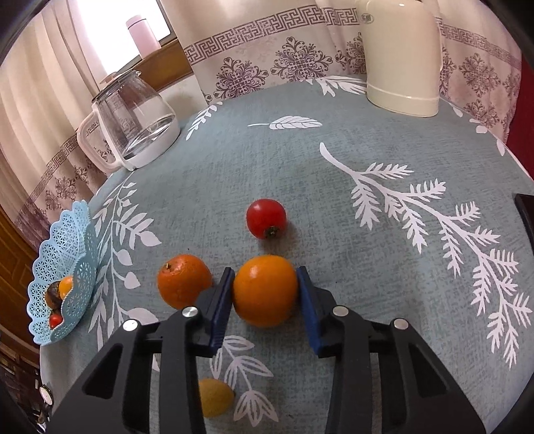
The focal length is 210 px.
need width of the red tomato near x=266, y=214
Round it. about 1 in
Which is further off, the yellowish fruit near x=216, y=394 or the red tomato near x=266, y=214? the red tomato
